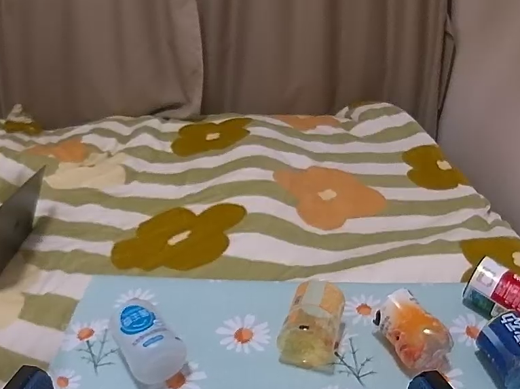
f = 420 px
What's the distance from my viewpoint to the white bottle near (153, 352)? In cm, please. 39.2 centimeters
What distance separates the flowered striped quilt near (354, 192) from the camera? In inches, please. 42.0 inches
